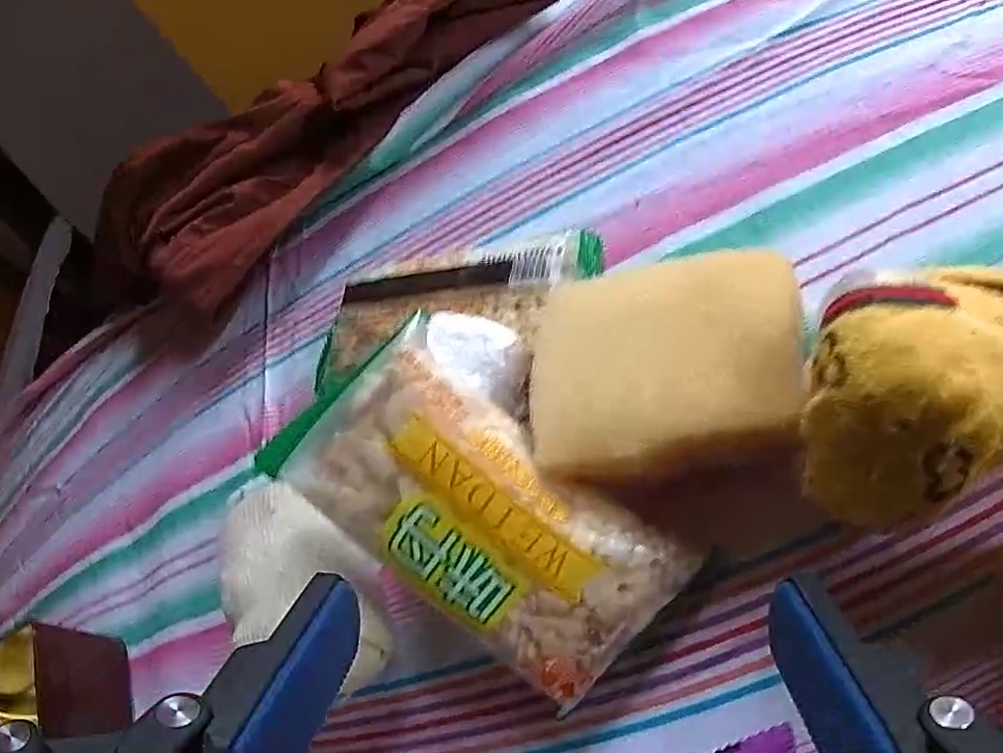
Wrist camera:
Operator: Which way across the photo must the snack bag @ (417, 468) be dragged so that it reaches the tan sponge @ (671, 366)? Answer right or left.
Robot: right
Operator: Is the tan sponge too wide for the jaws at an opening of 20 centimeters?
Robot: Nope.
